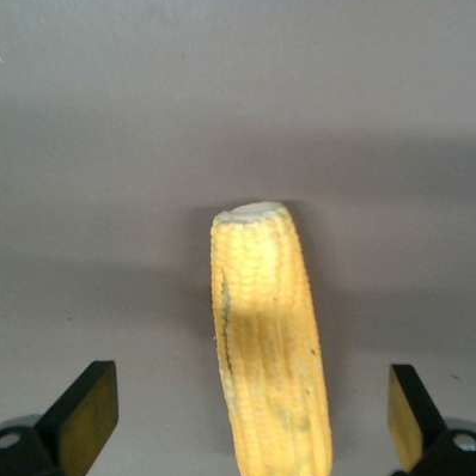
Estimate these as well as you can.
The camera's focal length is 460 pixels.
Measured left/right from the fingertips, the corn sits 0.2 centimeters right.
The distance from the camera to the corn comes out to 20.3 centimeters.
